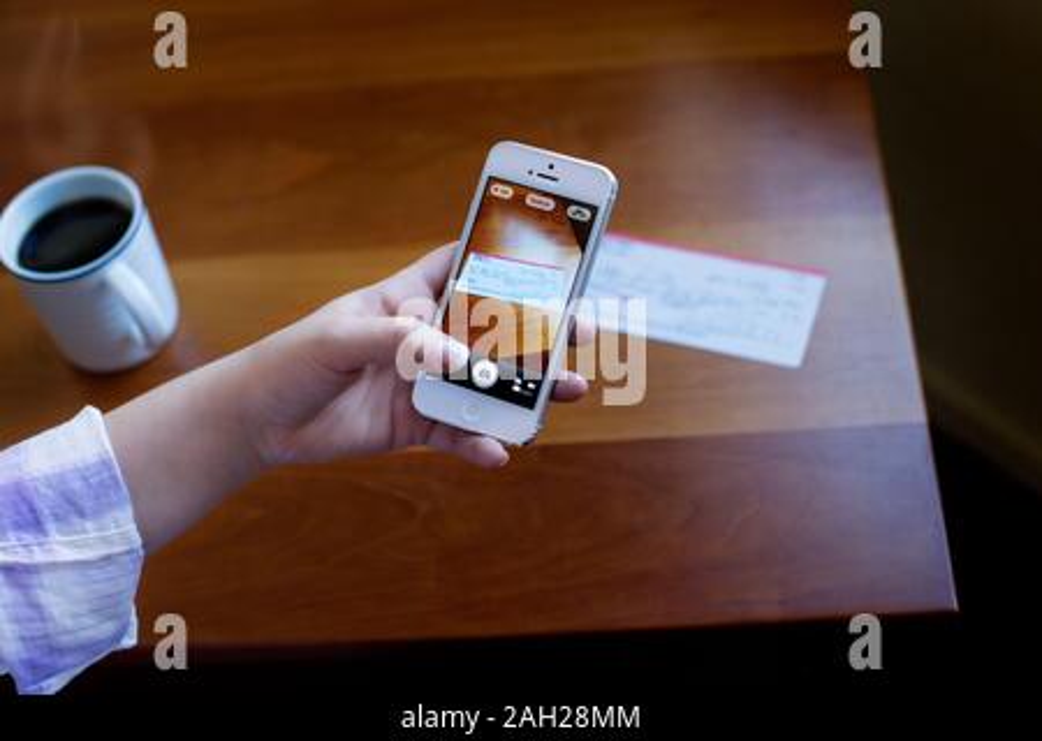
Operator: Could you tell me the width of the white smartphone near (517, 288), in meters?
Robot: 0.054m or so.
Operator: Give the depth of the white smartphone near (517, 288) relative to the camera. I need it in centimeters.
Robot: Maybe 74.4cm.
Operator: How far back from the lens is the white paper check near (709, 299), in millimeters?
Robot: Roughly 820mm from the viewpoint.
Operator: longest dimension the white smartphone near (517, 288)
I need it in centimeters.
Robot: Estimated 12.6cm.
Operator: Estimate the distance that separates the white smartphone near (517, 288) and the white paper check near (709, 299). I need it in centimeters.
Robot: Roughly 11.9cm.
